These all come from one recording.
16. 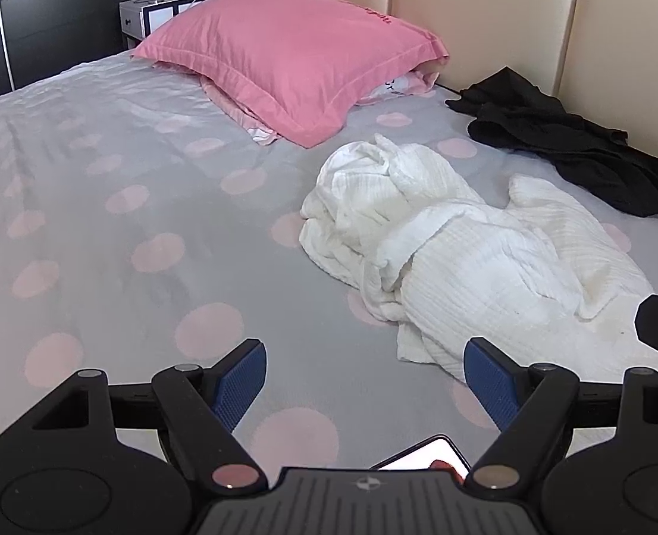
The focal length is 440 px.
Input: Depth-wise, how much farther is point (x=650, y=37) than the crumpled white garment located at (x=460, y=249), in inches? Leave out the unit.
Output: 5.2
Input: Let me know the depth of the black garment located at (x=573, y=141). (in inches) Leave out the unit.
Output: 25.5
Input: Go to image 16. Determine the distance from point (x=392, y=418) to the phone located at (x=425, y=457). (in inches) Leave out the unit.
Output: 1.9
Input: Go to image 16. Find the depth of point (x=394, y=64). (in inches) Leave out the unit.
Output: 34.0
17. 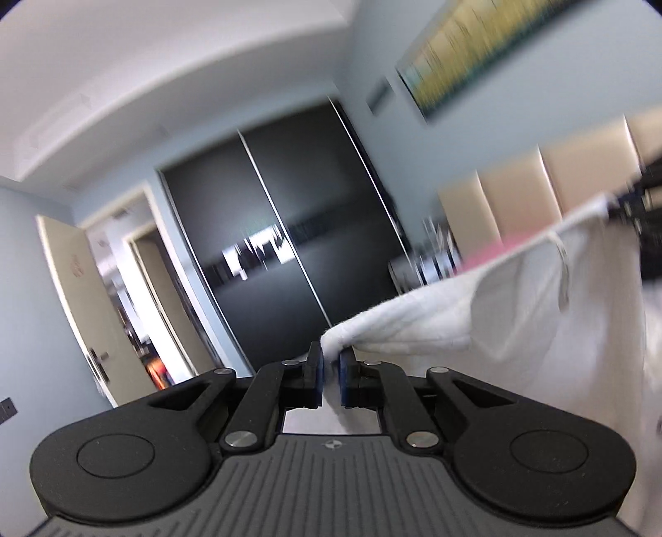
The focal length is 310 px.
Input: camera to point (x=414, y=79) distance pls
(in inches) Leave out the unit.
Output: 64.4
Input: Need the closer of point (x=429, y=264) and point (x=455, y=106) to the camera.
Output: point (x=455, y=106)
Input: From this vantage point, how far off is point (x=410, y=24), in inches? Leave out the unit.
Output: 53.1
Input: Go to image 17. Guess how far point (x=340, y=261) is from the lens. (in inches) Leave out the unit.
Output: 107.0
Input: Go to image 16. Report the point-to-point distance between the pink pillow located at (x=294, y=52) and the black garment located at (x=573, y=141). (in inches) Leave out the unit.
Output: 21.9
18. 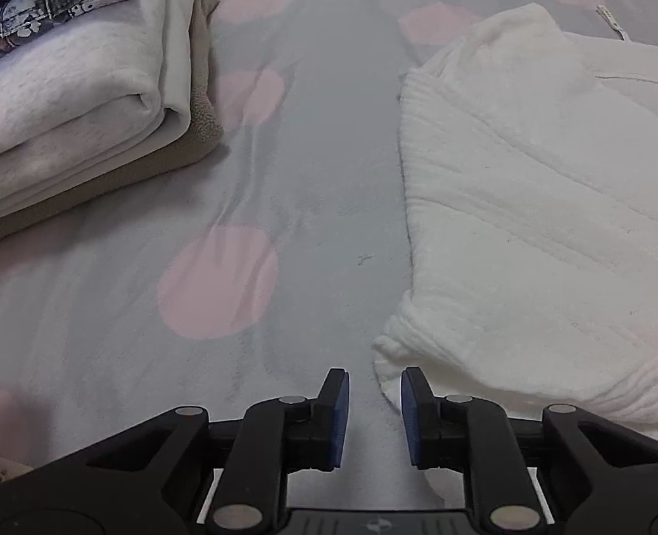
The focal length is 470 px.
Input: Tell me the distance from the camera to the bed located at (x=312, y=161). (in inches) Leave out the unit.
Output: 11.5
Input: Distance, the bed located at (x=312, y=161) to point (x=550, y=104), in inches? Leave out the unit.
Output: 7.0
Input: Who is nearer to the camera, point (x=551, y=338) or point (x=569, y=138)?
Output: point (x=551, y=338)
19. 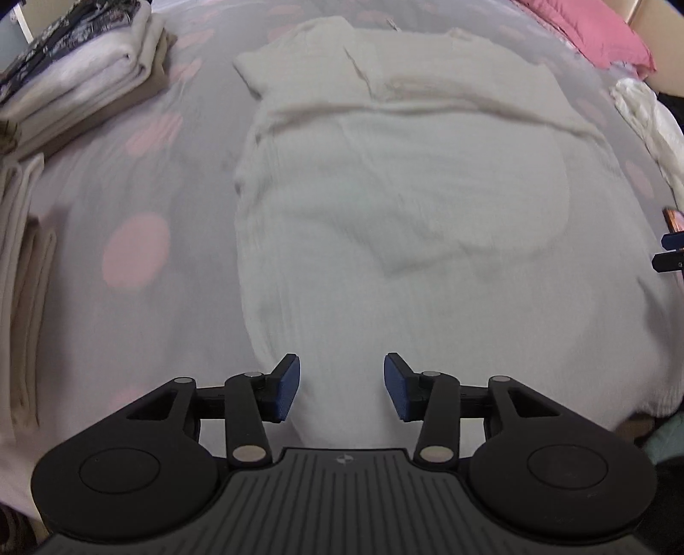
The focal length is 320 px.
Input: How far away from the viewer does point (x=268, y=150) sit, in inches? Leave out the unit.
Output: 10.4
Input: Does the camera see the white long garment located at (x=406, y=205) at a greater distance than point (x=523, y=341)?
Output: yes
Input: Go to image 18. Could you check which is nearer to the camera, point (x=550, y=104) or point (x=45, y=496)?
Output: point (x=45, y=496)
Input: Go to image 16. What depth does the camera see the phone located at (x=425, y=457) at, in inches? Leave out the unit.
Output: 12.7
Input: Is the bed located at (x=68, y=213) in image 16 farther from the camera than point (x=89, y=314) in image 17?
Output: no
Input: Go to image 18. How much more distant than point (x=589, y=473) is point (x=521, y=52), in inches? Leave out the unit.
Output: 9.9
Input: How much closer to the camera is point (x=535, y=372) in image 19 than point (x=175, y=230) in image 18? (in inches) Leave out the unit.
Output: 3.0
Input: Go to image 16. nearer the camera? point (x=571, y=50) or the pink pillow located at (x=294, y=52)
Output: point (x=571, y=50)
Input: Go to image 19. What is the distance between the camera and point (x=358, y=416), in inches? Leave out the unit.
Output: 7.4
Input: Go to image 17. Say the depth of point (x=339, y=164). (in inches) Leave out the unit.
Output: 106.6
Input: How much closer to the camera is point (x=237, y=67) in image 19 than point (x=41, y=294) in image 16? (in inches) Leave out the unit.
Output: 5.7
